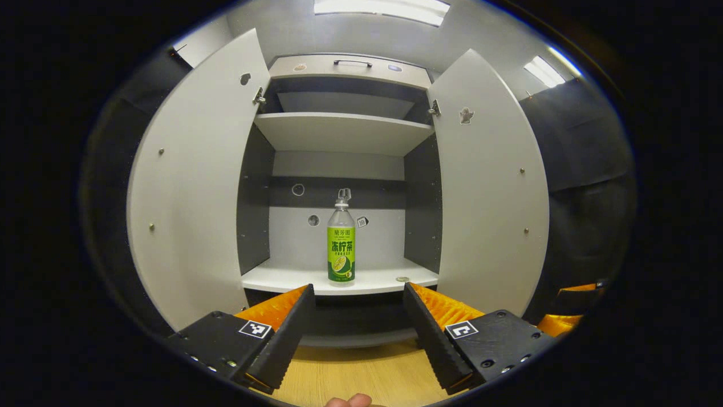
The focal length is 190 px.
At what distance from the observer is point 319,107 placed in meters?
0.534

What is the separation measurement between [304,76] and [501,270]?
66.8 cm

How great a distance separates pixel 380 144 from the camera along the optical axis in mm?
545

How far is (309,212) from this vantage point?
574mm

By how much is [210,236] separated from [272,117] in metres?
0.336

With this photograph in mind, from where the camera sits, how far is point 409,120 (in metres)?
0.553

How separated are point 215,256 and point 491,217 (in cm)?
45.5

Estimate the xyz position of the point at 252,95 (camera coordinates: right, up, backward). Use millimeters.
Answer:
(-245, 279, -288)

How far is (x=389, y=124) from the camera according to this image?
0.419m

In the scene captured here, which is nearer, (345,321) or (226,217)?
(226,217)

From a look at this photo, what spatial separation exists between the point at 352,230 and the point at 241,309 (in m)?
0.311

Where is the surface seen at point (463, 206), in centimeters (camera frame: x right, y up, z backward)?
(19.9, -0.6, -31.8)

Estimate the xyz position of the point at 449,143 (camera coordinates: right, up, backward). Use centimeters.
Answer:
(19.8, 15.4, -35.9)

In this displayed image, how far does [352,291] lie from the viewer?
32.9 cm

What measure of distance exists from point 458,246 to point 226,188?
0.460 meters

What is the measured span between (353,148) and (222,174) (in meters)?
0.426

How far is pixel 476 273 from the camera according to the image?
25.8cm

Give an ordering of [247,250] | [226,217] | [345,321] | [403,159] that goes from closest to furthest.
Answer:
[226,217] → [247,250] → [345,321] → [403,159]

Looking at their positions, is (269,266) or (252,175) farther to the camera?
(269,266)

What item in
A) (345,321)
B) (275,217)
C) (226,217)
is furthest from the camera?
(275,217)

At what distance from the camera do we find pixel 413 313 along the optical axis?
0.367ft

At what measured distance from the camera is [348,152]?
2.003 feet

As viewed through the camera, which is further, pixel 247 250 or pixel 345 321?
pixel 345 321
